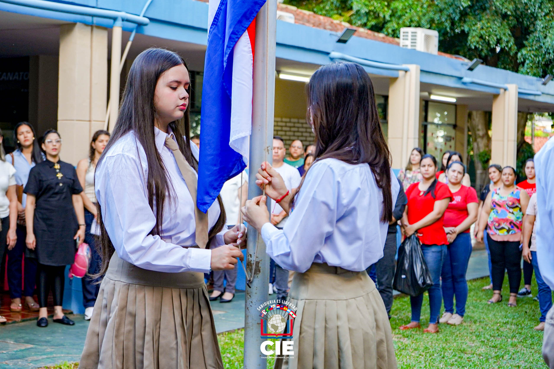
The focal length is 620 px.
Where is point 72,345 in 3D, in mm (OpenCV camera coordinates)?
(-1895, 1491, 5746)

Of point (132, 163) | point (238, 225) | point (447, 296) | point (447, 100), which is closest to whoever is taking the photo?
point (132, 163)

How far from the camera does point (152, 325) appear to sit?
8.11 ft

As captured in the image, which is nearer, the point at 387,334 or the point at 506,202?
the point at 387,334

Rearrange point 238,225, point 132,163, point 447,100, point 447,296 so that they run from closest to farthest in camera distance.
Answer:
point 132,163
point 238,225
point 447,296
point 447,100

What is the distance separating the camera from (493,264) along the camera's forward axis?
8.55 meters

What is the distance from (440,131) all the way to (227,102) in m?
18.4

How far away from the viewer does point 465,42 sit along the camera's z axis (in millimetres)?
21250

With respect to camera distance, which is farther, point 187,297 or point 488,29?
point 488,29

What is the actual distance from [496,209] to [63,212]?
218 inches

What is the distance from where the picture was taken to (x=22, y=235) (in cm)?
701

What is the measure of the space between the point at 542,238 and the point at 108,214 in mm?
1725

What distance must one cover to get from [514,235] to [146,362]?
6848mm

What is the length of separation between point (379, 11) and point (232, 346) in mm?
18606

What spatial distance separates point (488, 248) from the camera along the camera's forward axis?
353 inches

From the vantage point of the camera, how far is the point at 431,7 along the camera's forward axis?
2128 centimetres

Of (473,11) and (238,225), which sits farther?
(473,11)

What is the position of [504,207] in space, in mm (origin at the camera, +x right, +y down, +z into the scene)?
(3057, 304, 8328)

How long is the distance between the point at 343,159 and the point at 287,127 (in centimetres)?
1278

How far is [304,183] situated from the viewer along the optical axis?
2477 millimetres

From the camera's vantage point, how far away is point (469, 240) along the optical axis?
7.30m

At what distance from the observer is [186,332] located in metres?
2.56

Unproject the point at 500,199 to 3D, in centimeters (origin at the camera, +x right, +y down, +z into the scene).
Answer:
(303, 21, 839)
